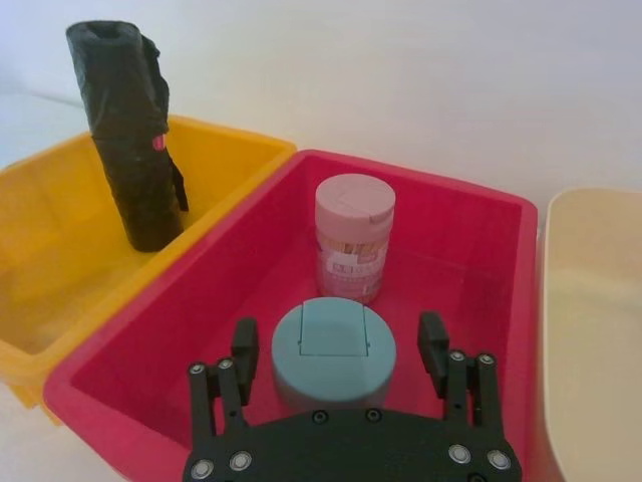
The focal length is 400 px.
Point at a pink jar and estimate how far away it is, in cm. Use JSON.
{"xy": [353, 236], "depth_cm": 23.7}
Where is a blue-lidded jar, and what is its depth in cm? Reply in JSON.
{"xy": [333, 351], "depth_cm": 15.3}
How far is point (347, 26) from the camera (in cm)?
34.9
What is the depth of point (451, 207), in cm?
28.7
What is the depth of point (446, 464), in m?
0.094
